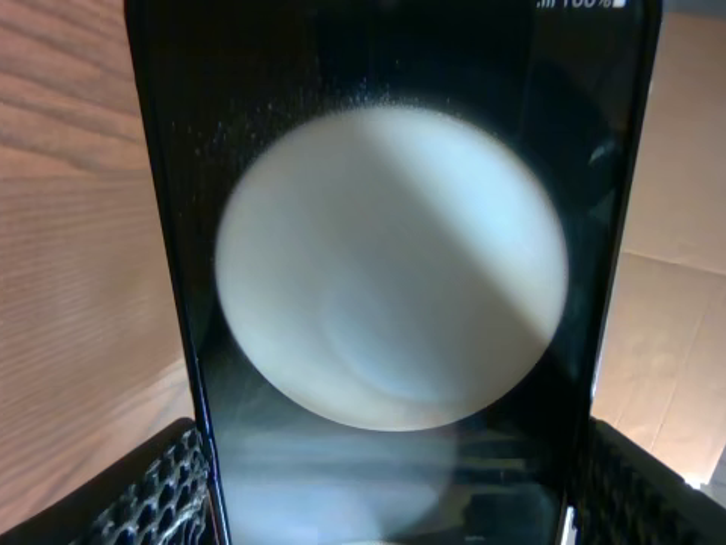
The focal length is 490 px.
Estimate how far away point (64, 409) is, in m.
0.28
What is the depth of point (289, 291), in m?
0.08
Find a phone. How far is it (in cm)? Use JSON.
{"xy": [422, 462], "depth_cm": 9.3}
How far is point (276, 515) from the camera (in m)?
0.10
